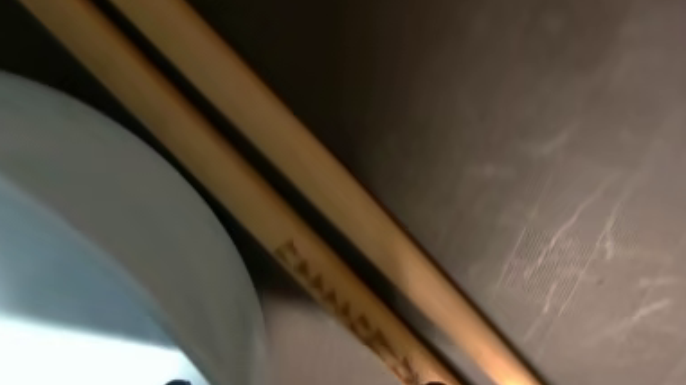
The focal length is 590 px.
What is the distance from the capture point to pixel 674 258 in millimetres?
98

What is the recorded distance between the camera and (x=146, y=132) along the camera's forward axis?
87 millimetres

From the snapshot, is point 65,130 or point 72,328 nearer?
point 65,130

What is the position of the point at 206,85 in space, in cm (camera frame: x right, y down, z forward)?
(-2.0, -1.5, 8.4)

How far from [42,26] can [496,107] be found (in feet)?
0.221

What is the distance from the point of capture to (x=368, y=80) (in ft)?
0.284

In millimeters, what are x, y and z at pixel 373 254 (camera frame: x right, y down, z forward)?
(5, 10, 95)

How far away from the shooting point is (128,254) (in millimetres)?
64

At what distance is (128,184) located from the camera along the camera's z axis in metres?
0.074

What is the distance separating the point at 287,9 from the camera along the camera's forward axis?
0.083 m

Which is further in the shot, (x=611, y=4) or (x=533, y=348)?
(x=533, y=348)

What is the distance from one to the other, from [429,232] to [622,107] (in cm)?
3.4

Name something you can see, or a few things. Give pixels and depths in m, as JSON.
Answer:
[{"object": "chopsticks", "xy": [312, 245], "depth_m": 0.093}]

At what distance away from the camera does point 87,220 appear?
0.202 ft

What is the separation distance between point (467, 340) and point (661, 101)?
48 mm

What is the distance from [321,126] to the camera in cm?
8.9

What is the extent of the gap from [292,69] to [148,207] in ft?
0.096

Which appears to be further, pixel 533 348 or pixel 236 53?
pixel 533 348
